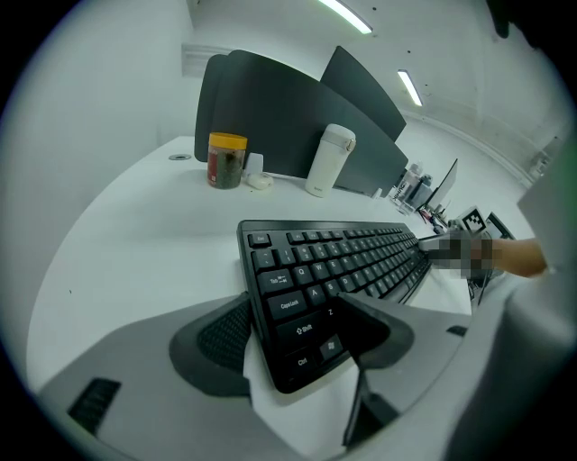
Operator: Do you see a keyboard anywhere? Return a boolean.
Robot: True
